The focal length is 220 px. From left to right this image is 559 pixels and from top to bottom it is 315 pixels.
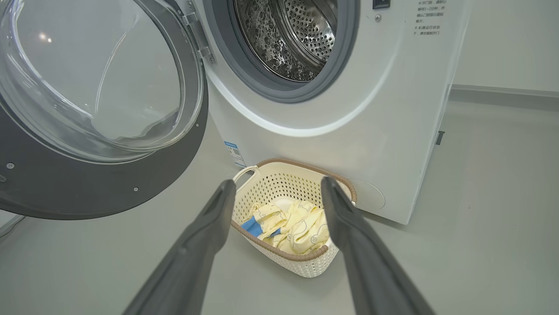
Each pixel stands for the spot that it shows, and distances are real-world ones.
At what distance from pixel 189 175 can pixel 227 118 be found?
1.211ft

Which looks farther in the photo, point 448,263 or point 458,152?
point 458,152

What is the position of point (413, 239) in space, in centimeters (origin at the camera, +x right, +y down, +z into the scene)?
(30.9, 19.3, 49.2)

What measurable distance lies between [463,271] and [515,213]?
0.695ft

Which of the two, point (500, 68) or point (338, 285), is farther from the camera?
point (500, 68)

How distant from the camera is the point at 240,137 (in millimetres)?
667

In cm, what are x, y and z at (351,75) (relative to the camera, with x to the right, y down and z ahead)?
(12.3, -13.3, 36.3)

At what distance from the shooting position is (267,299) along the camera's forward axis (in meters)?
0.469

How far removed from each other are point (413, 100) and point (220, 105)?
1.558 feet

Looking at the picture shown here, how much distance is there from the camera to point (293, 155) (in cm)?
57.0

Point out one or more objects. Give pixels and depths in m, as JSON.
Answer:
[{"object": "grey skirting strip", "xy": [502, 97], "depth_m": 0.756}]

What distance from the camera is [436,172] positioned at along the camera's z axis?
0.619 metres

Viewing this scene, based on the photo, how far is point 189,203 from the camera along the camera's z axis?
75.8 cm

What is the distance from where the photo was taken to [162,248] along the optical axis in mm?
632

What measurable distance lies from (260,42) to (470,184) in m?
0.643

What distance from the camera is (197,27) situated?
486mm

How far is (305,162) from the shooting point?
0.558 metres
